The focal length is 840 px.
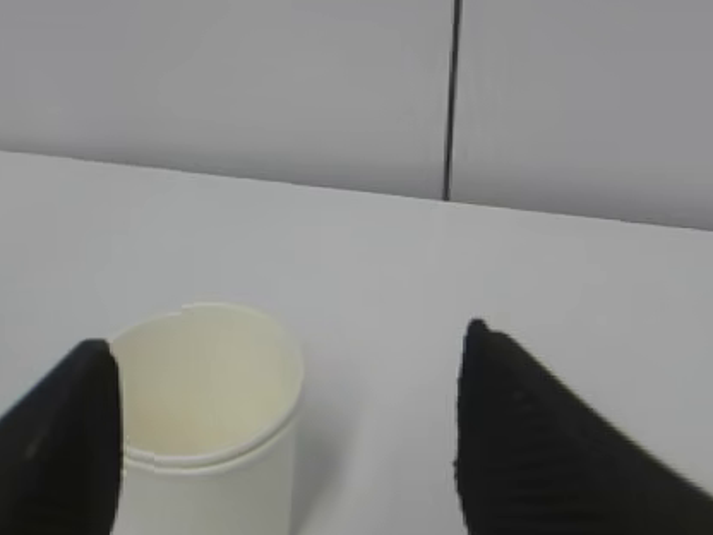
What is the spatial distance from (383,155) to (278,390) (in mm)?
262

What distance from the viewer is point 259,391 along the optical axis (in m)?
0.32

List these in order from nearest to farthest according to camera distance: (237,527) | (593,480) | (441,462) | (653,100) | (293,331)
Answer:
(593,480) → (237,527) → (441,462) → (293,331) → (653,100)

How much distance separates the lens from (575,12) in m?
0.46

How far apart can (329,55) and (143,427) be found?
282 millimetres

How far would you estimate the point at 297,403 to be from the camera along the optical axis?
275mm

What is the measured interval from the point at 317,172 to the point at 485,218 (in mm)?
116

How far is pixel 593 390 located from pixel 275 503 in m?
0.18

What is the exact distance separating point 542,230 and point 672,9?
0.14 m

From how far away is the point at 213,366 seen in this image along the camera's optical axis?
315 mm

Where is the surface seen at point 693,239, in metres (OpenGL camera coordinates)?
(0.191, 0.017, -0.498)

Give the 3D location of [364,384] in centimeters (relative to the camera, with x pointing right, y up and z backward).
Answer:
(0.3, -5.5, -40.0)

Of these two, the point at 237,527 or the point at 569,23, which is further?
the point at 569,23

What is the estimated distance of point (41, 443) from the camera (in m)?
0.09

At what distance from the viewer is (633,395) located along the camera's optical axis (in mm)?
397

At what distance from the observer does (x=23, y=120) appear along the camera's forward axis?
1.897 ft

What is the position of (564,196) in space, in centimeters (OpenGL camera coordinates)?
(12.8, 4.4, -53.1)

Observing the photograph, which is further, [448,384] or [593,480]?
[448,384]

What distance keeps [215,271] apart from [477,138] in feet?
0.59

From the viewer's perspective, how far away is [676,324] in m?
0.44

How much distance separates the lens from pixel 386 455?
366 mm

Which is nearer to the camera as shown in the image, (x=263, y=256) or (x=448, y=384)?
(x=448, y=384)

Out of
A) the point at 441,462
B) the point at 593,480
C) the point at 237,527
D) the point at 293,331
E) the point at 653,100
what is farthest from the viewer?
the point at 653,100
